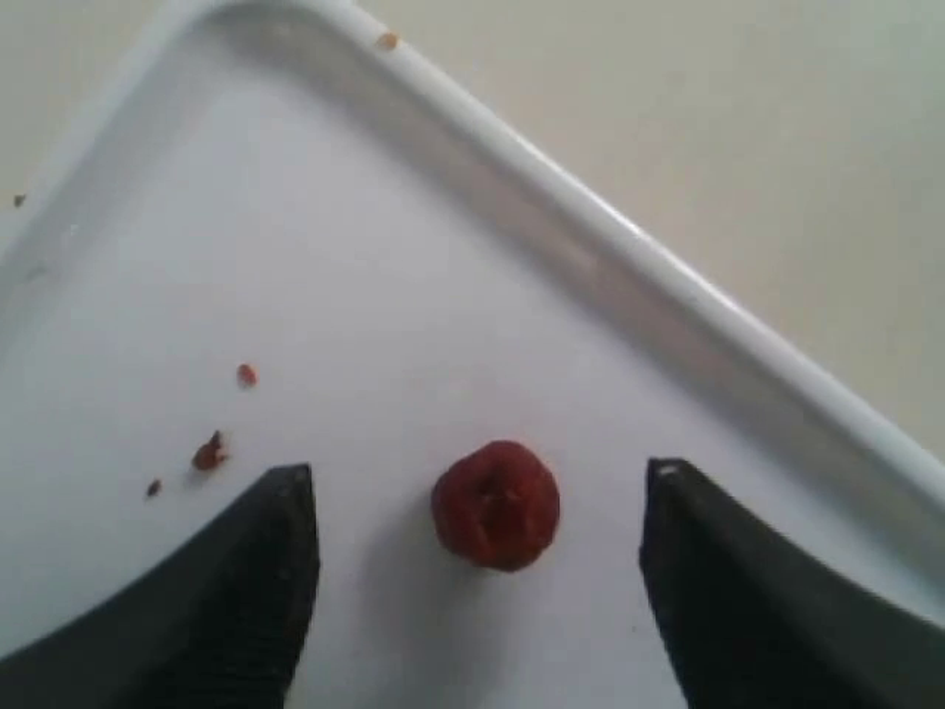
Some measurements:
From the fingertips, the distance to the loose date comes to 0.7 in.
